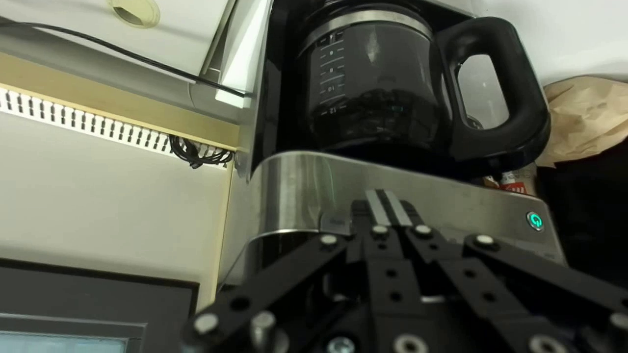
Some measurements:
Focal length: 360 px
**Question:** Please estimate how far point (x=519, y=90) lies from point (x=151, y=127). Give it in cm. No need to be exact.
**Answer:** 49 cm

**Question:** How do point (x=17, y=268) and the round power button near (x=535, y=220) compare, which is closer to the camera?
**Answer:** the round power button near (x=535, y=220)

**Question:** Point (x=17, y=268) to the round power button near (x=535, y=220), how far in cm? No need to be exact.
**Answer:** 56 cm

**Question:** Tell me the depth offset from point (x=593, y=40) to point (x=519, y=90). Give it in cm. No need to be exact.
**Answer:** -14 cm

